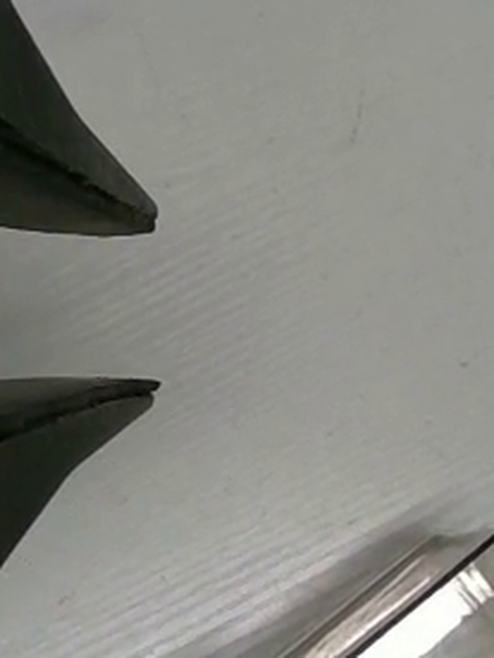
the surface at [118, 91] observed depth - 31.1 centimeters
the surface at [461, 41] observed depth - 33.0 centimeters
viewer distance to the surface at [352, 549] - 28.1 centimeters
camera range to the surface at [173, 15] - 32.0 centimeters
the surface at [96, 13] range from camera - 31.7 centimeters
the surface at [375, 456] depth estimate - 28.9 centimeters
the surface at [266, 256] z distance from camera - 30.2 centimeters
